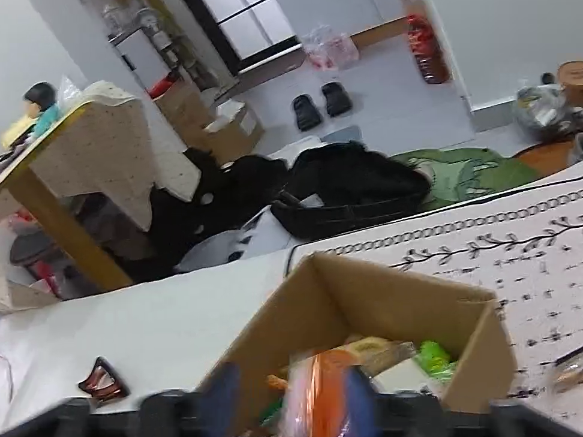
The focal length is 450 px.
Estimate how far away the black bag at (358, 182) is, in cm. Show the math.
Physical size ≈ 38.2 cm
Edges: (271, 205), (412, 169)
Apparent size = sqrt((412 - 271)^2 + (205 - 169)^2) = 146 px
Distance = focal length * physical size / apparent size = 450 * 38.2 / 146 = 117.7 cm
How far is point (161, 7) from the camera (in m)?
2.704
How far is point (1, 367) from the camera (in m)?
0.730
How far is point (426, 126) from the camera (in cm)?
143.8
